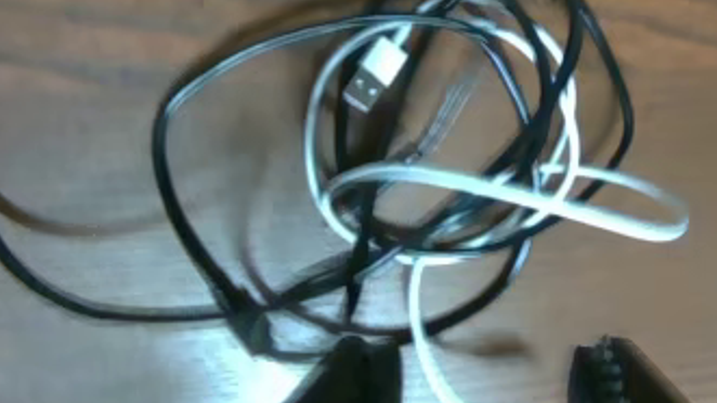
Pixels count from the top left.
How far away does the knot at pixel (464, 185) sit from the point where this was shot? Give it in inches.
Looks like 10.6 inches.
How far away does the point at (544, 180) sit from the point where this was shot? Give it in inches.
Looks like 11.2 inches.
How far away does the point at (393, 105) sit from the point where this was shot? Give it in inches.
Looks like 10.5 inches.
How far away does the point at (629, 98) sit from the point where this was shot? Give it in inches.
Looks like 10.9 inches.
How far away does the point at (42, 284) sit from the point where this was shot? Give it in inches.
Looks like 10.5 inches.
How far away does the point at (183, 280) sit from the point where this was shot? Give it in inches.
Looks like 10.8 inches.
